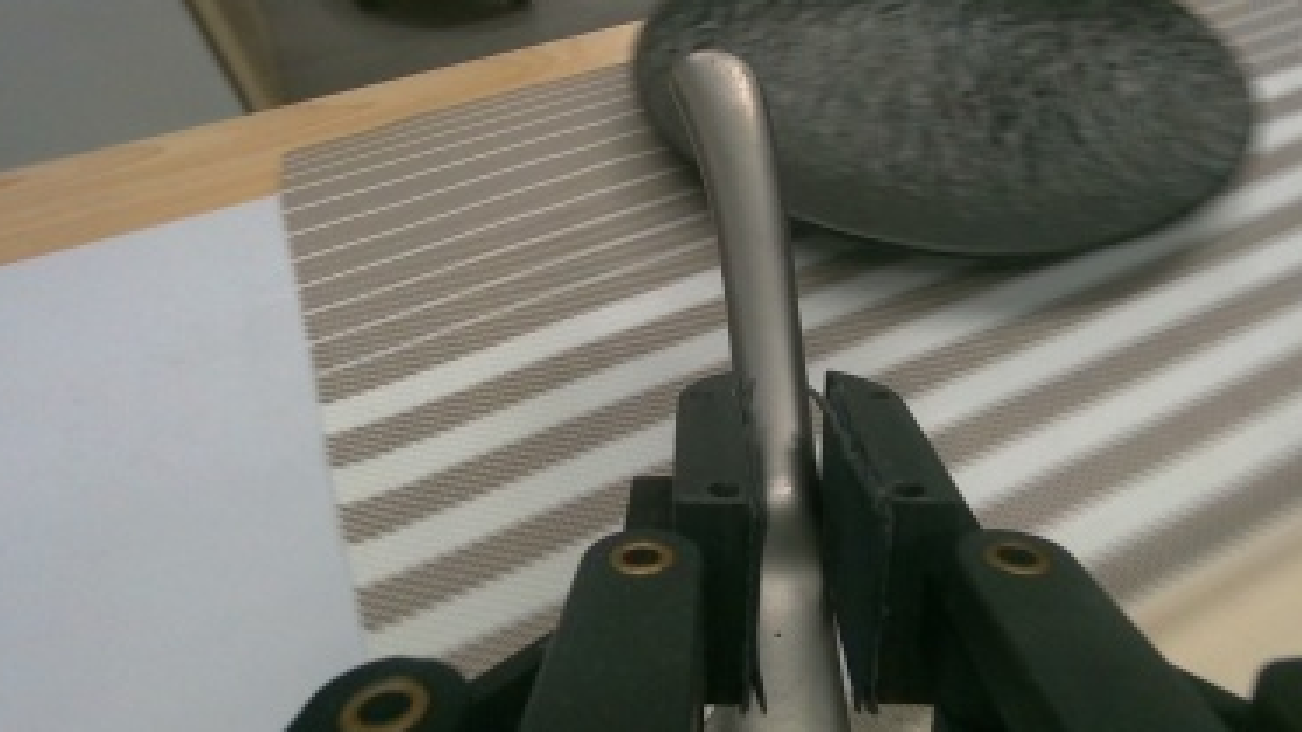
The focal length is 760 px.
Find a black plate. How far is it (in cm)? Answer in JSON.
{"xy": [1009, 110], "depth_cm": 26.5}
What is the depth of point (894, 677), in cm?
8.0
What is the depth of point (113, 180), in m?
0.295
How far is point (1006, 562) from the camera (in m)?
0.072
